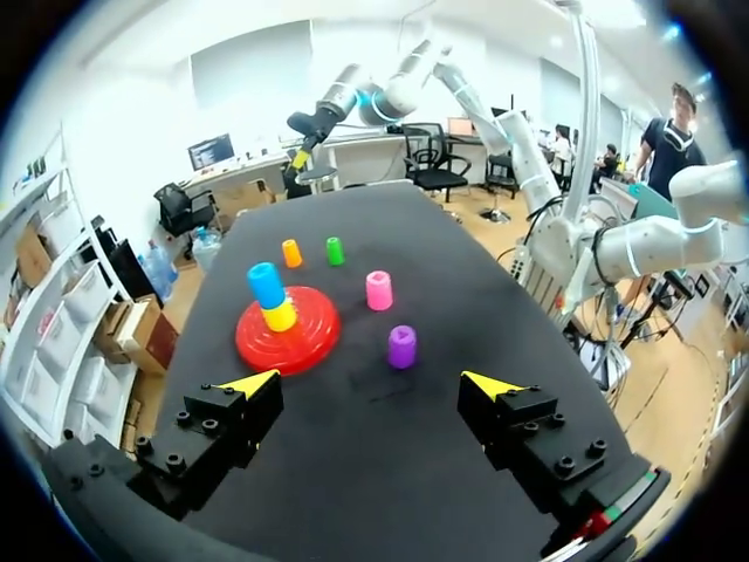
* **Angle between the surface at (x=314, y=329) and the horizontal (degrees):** 3
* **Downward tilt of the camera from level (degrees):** 38
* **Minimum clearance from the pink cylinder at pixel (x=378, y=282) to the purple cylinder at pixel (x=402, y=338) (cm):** 9
